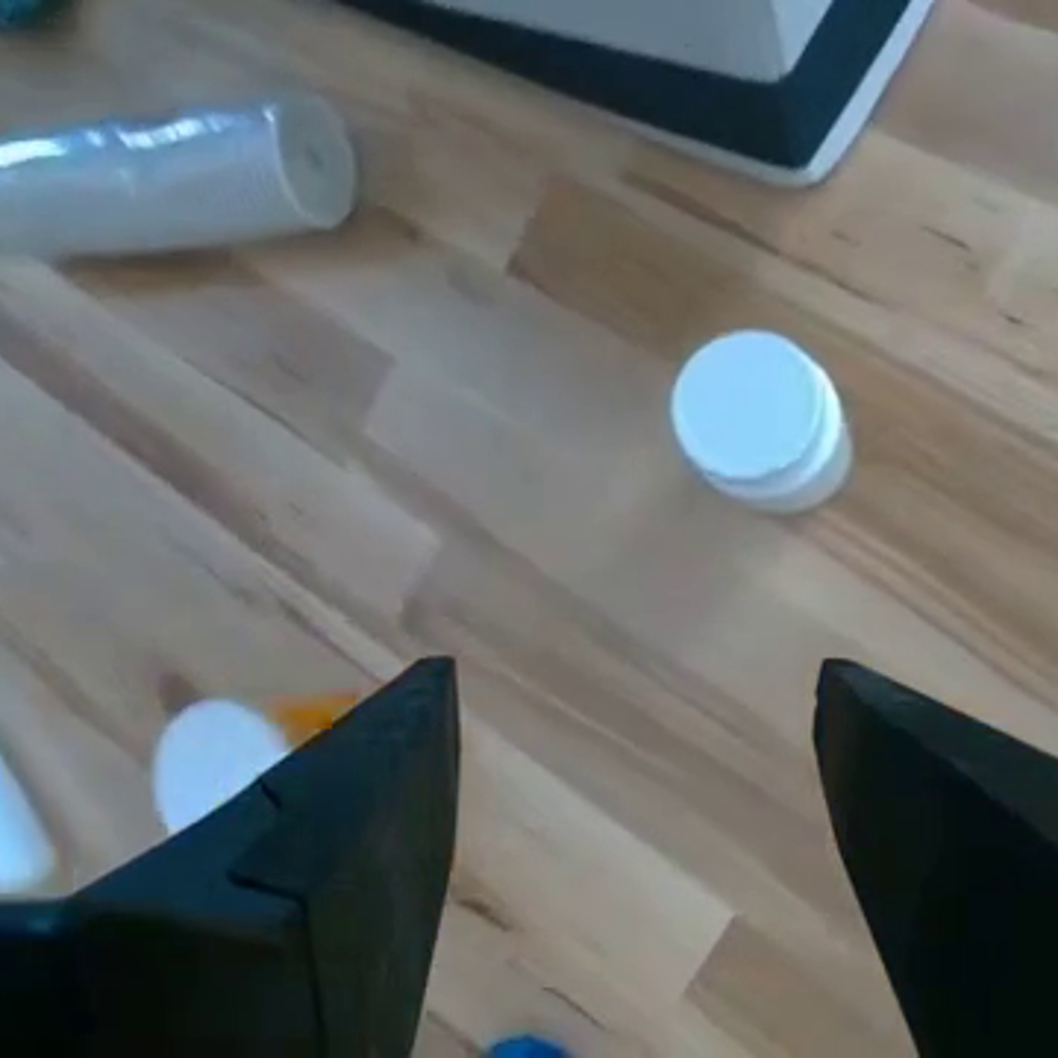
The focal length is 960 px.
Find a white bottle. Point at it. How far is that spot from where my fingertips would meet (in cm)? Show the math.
Where the fingertips would meet: pixel (657, 698), depth ≈ 10.9 cm
White bottle: pixel (756, 418), depth ≈ 22.5 cm
Forward = object depth − fingertip depth = 22.5 − 10.9 = 11.6 cm
Right of the fingertips ≈ 3.5 cm
Down from the fingertips ≈ -4.6 cm
Total distance = √(forward² + right² + down²) = √(11.6² + 3.5² + (-4.6)²) = 13.0 cm
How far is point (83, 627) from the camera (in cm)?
38.4
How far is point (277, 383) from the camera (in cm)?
36.0
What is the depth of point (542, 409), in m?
0.322
